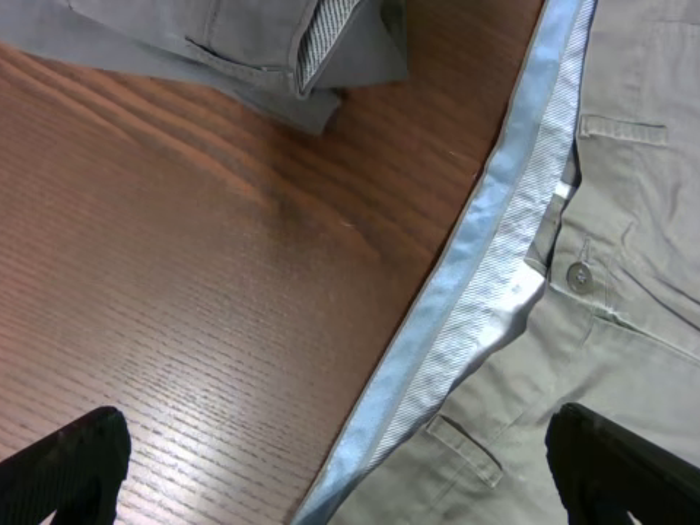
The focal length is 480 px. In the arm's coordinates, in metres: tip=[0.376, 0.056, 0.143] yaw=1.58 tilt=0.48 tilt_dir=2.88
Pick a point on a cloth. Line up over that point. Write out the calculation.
Cloth: pixel (659, 341)
Where the gripper would land: (297, 327)
Error right in the picture ~ 0.209 m
Error up in the picture ~ -0.009 m
Picture right, in the arm's axes = (cos(yaw), sin(yaw)) = (cos(1.58), sin(1.58)) = (-0.009, 1.000)
Picture up, in the arm's axes = (-sin(yaw), cos(yaw)) = (-1.000, -0.009)
Move = error right * picture right + error up * picture up = 0.209 * (-0.009, 1.000) + (-0.009) * (-1.000, -0.009) = (0.007, 0.209) m
Target = tip + move = (0.376, 0.056) + (0.007, 0.209) = (0.383, 0.265) m
Distance to move = sqrt(0.007**2 + 0.209**2) = 0.209 m
Lined up before moving (within 0.02 m)? 0.209 >= 0.02, so no
